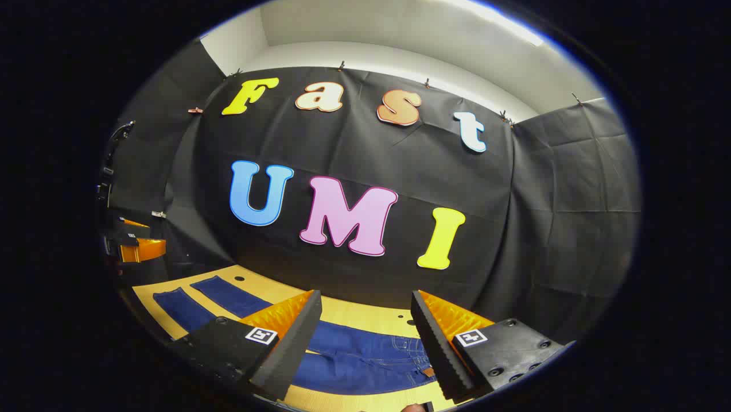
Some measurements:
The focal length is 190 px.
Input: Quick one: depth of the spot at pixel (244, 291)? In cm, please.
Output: 59.4
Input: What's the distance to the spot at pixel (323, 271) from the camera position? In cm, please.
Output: 74.9
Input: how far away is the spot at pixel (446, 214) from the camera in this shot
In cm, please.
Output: 69.3
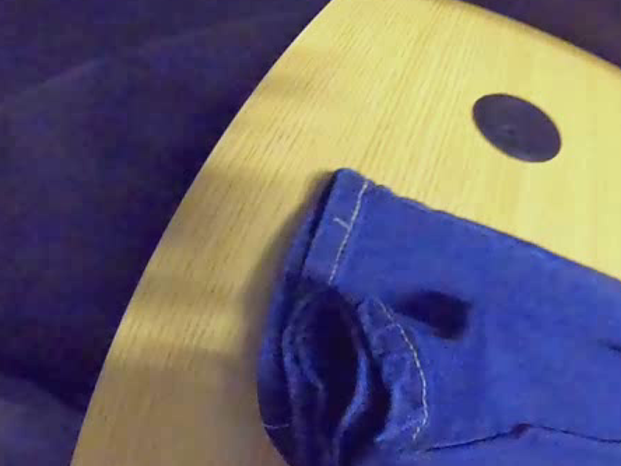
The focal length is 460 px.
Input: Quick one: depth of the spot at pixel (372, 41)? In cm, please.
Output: 27.4
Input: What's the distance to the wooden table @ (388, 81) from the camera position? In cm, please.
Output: 25.4
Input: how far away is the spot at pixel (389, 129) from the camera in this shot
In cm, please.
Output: 23.4
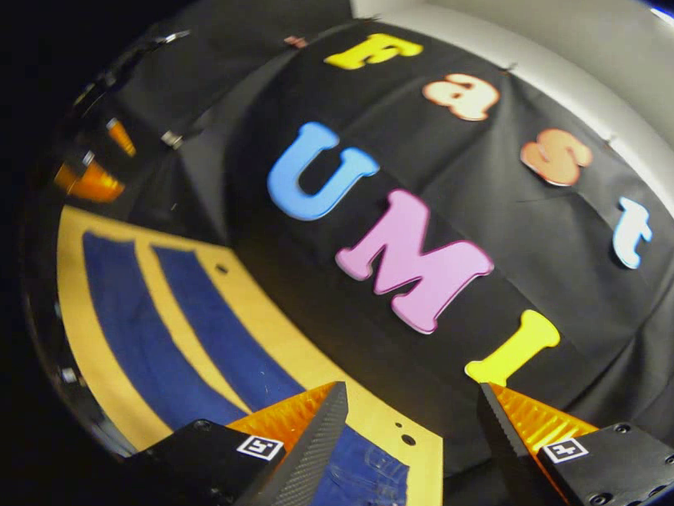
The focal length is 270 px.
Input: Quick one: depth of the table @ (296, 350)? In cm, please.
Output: 79.1
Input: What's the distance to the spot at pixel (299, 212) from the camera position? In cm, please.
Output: 83.7
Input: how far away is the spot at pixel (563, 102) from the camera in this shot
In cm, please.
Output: 54.8
